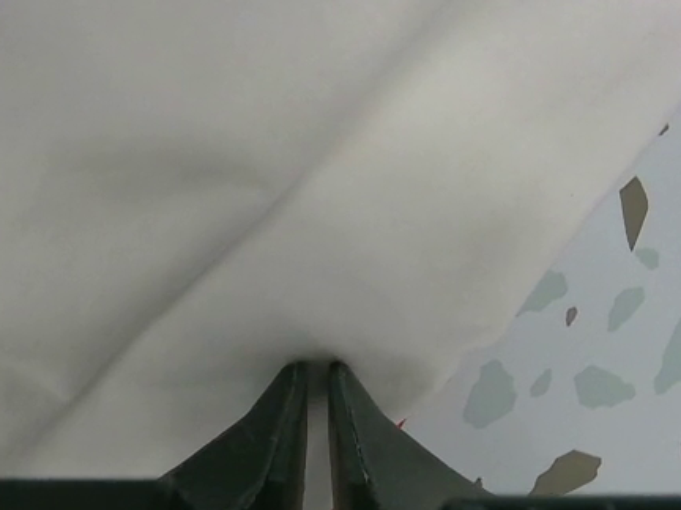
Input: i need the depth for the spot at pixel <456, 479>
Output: Approx. 78 millimeters.
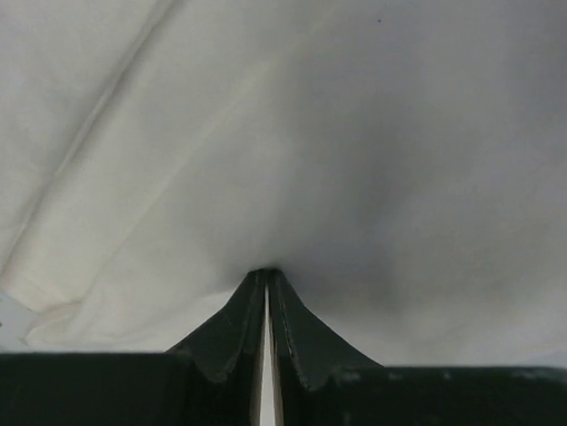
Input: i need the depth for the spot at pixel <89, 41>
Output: Approx. 111 millimeters.
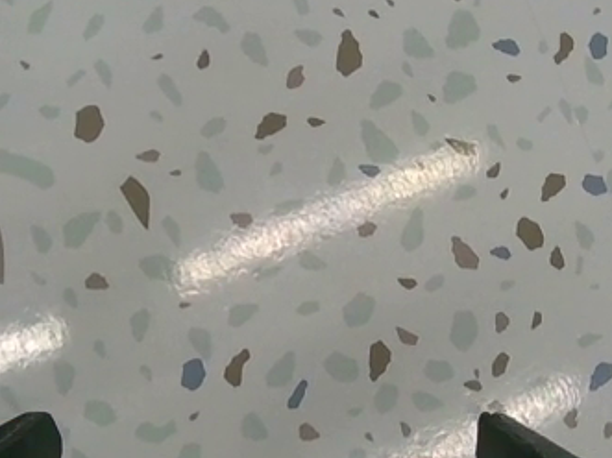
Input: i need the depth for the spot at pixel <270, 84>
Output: Approx. 386 millimeters.
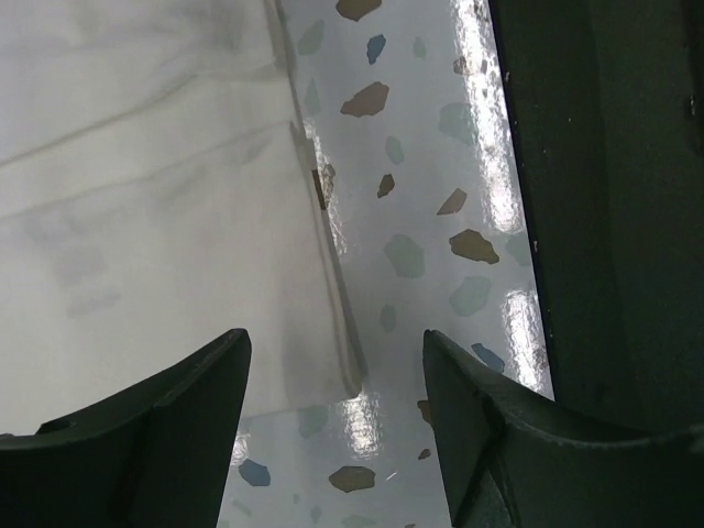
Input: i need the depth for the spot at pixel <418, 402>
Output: Approx. 182 millimeters.
